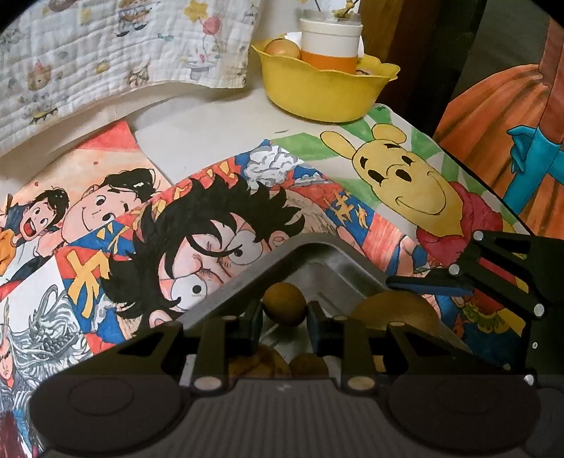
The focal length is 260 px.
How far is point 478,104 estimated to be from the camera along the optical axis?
0.409 m

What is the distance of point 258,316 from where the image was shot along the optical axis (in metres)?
0.123

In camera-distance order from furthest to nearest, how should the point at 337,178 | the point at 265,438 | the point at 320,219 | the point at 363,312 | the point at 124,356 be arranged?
the point at 337,178
the point at 320,219
the point at 363,312
the point at 124,356
the point at 265,438

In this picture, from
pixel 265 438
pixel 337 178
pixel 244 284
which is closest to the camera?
pixel 265 438

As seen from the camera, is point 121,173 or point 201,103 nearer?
point 121,173

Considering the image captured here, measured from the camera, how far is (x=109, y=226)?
0.661 feet

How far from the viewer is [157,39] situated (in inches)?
8.05

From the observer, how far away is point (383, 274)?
19.4 centimetres

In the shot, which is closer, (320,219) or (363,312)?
(363,312)

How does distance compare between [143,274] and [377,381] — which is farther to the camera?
[143,274]

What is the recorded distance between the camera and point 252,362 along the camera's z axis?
0.122 meters

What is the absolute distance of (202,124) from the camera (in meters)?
0.316

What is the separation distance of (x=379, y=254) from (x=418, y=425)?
0.183 metres

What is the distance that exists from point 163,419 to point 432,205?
1.069 ft

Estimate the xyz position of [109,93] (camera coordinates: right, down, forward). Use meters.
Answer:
(-0.204, -0.175, 0.215)

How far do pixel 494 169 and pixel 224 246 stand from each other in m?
0.638

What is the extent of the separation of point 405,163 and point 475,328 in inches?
9.39

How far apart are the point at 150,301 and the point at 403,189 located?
0.951 ft

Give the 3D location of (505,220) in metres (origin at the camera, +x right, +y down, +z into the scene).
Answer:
(0.333, -0.035, 0.287)

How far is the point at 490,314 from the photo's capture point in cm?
16.8

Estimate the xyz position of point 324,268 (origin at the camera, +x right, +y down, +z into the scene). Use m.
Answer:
(0.032, 0.020, 0.209)

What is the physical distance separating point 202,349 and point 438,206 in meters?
0.310

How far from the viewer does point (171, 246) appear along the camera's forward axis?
20.5cm
